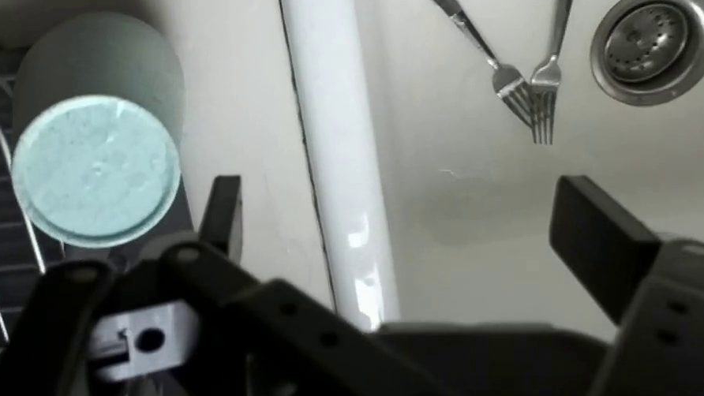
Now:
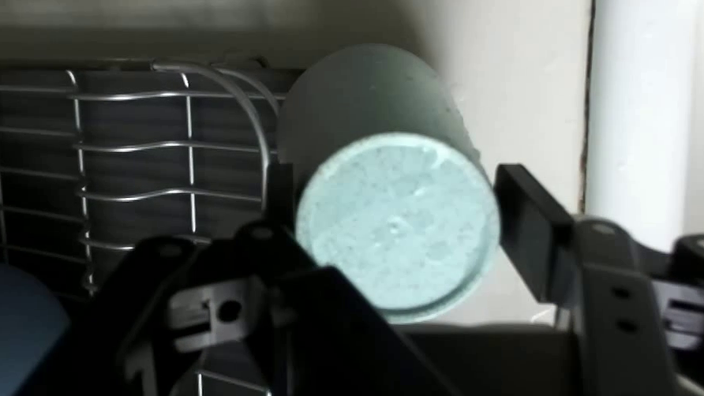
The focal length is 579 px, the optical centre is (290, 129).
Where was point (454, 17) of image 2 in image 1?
out of view
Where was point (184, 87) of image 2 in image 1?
out of view
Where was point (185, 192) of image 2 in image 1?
out of view
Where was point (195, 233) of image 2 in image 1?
out of view
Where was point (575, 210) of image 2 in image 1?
[296, 121]
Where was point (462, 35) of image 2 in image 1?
out of view
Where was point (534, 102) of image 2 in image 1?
[247, 39]
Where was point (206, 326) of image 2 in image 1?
on the gripper
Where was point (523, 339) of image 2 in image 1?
on the gripper
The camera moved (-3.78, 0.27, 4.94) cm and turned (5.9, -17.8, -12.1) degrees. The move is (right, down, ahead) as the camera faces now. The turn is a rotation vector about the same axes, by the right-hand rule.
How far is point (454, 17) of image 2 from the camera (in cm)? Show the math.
Match in image 1: out of view, so can't triangulate
Depth: about 32.9 cm
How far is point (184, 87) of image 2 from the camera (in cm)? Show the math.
Match in image 1: out of view, so can't triangulate
Depth: about 35.2 cm
